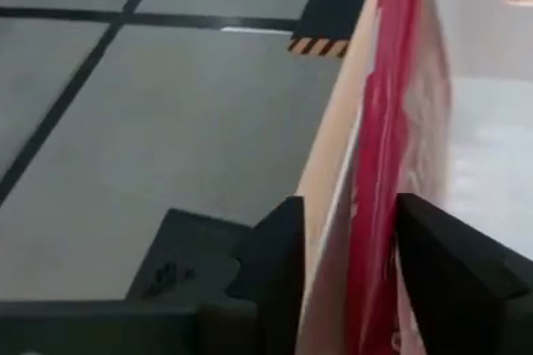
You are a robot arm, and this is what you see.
Q: The gripper must shift which way to line up with the red-and-whitish bag at [405, 101], left or right?
Options: left | right
A: right
Q: Along the direction of approach, how far does the red-and-whitish bag at [405, 101] lie ahead of the tips, in centimeters?
A: 1.5 cm
Q: vertical gripper-frame offset to the red-and-whitish bag at [405, 101]?
Options: up 2.5 cm | down 2.5 cm
A: up 2.5 cm
